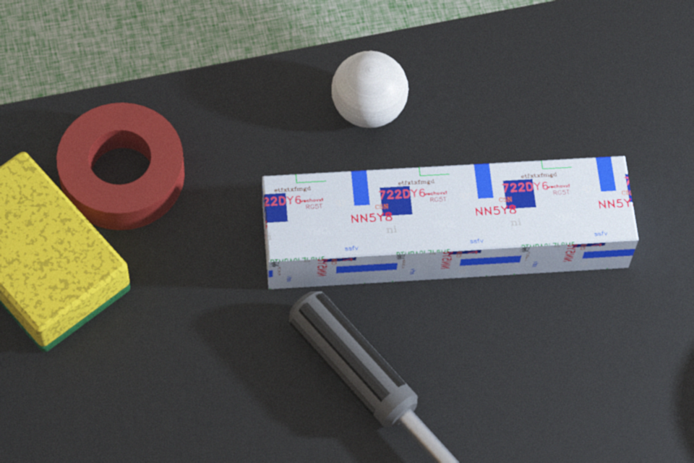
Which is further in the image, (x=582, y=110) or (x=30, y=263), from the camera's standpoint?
(x=582, y=110)

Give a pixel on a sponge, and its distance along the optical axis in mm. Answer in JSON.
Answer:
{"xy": [51, 257], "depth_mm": 992}

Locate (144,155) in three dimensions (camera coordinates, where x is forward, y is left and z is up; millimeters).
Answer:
(1050, 105, 40)

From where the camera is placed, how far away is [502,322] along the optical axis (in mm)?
1015

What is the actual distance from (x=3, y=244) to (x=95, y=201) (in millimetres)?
53

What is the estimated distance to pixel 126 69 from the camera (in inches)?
84.48

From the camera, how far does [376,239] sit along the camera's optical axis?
997mm

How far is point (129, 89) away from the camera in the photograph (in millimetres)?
1069

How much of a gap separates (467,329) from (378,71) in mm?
140

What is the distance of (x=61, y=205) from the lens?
1005 mm

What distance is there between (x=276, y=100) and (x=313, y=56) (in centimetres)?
3.4

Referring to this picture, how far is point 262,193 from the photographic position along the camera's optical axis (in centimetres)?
102.5

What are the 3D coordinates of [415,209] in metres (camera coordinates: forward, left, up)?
(1.005, -0.034, 0.011)

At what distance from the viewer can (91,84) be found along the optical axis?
7.008ft

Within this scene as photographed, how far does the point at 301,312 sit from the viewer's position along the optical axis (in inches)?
39.00

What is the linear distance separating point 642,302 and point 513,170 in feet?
0.308

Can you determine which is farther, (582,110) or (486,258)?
(582,110)

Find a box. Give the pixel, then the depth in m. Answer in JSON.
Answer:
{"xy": [447, 222], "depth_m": 1.003}
